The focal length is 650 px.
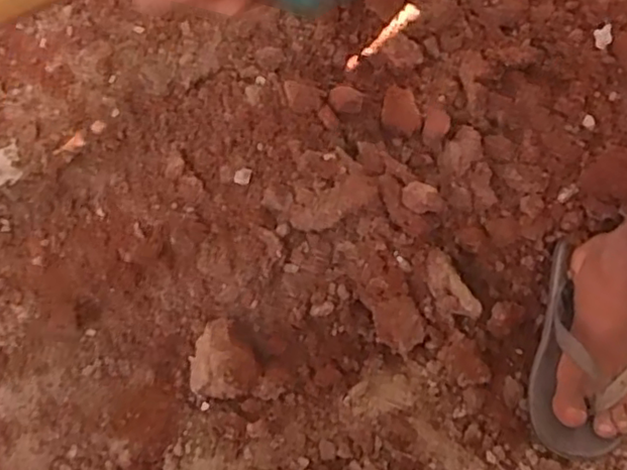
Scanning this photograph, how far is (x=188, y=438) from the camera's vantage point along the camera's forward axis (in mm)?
681

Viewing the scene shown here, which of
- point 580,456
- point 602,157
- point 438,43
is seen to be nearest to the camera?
point 580,456

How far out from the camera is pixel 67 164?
0.731m

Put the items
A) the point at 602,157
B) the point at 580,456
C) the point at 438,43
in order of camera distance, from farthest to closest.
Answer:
the point at 438,43 > the point at 602,157 > the point at 580,456

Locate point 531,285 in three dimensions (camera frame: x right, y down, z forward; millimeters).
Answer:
(243, 57, 736)

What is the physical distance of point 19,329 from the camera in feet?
2.345

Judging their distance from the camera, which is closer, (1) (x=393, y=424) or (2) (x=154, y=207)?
(1) (x=393, y=424)

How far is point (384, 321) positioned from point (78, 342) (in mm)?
339

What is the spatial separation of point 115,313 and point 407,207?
0.349 meters

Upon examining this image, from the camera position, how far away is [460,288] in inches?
27.38

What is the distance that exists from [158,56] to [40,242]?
257mm

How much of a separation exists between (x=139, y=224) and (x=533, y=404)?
0.474 m

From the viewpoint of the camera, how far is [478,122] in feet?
2.444

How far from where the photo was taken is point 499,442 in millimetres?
681

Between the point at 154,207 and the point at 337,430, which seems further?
the point at 154,207

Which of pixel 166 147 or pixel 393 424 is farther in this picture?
pixel 166 147

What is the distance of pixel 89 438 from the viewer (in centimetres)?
67.6

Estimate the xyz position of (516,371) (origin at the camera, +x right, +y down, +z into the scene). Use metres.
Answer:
(0.222, 0.150, 0.721)

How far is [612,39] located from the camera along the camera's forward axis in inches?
29.68

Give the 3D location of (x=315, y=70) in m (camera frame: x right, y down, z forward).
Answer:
(0.002, -0.201, 0.792)

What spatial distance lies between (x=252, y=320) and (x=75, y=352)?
7.87 inches

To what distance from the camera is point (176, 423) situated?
0.693 m

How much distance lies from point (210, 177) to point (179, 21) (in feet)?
0.629
